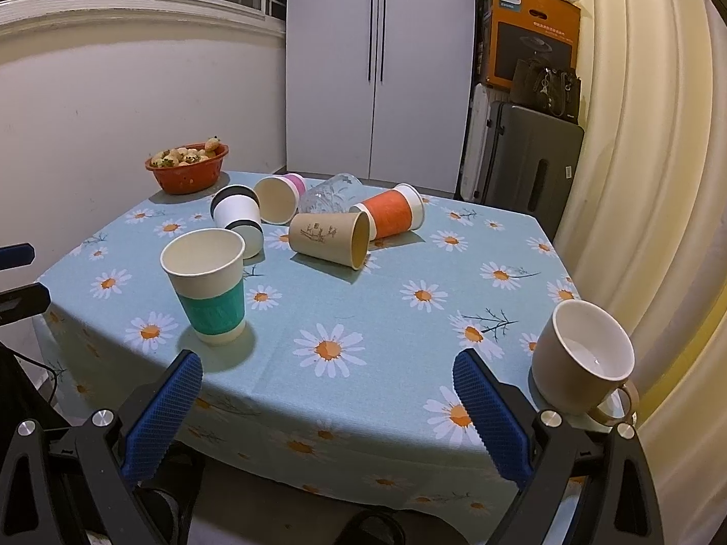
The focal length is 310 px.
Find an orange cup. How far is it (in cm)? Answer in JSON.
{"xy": [390, 217], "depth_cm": 41.6}
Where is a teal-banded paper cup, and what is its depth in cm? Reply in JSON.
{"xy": [210, 285], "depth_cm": 23.5}
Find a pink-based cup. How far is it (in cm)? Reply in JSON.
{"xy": [278, 197], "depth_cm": 46.1}
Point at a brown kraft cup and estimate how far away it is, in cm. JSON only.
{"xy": [331, 237], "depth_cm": 35.8}
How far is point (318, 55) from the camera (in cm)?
141.3
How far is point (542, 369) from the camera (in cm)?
21.4
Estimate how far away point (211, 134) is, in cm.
113.4
